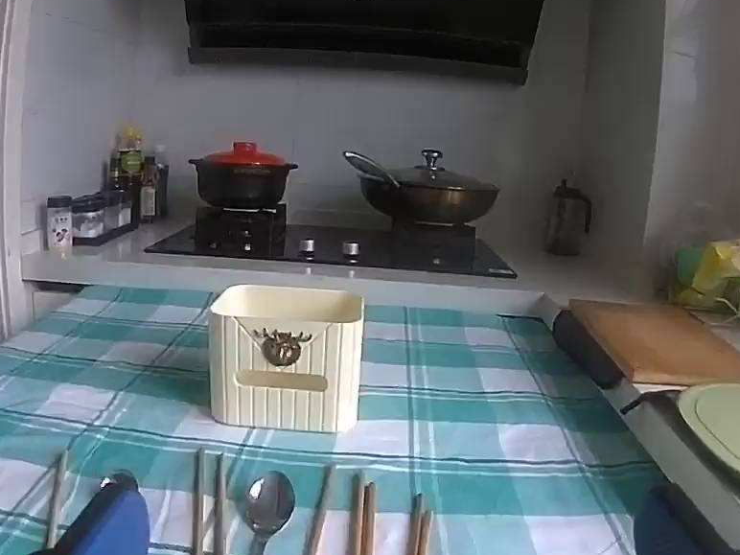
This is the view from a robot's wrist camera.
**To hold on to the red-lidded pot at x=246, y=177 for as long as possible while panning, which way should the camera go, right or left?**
left

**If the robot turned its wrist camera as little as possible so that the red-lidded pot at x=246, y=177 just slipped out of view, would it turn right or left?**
right

